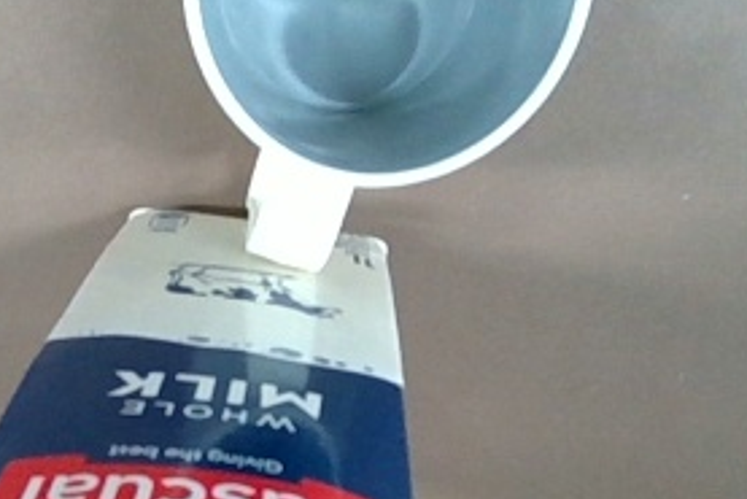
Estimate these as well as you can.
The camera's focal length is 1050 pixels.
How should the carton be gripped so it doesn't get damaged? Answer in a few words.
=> Gently, without squeezing its sides
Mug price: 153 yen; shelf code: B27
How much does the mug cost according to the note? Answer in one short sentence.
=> The mug costs 153 yen.
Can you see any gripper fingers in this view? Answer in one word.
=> No
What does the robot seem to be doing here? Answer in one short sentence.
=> It seems to be bringing a milk carton and a mug together, perhaps to pour milk.
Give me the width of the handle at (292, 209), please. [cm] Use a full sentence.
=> The handle at (292, 209) measures 2.2 centimetres across.
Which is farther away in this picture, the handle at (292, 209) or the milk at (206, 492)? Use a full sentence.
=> Between the handle at (292, 209) and the milk at (206, 492), the greater distance from the camera belongs to the handle.
